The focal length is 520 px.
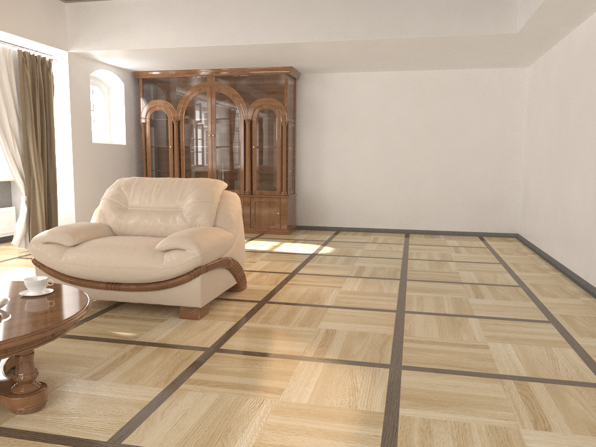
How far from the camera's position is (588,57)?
4482 mm

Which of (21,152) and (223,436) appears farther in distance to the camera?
(21,152)

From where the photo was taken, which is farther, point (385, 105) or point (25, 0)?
point (385, 105)

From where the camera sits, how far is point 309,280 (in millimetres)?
4538

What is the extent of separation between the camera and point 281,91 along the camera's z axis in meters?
7.09

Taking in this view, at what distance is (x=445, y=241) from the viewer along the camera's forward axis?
6809mm

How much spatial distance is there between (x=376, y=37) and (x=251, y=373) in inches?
158

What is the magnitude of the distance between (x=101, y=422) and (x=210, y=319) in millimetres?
1356

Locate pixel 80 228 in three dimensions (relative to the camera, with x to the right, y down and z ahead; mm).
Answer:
(-1570, 36, 3717)

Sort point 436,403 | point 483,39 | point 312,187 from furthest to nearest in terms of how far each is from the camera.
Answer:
1. point 312,187
2. point 483,39
3. point 436,403

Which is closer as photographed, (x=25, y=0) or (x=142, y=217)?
(x=142, y=217)

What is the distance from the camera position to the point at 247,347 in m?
2.90

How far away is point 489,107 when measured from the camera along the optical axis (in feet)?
23.1

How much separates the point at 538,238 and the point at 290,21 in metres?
3.73

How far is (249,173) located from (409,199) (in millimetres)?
2323

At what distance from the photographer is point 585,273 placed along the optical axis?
434cm

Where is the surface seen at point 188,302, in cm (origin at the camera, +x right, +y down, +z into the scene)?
(-72, 52, 340)

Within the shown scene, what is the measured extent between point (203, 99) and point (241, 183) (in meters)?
1.30

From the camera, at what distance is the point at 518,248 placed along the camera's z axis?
6.31 m

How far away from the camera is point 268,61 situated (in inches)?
262

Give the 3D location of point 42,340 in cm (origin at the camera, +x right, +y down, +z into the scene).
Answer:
(-102, 47, 205)

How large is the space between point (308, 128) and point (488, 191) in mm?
2717

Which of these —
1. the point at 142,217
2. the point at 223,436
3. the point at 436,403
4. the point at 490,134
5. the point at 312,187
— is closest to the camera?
the point at 223,436
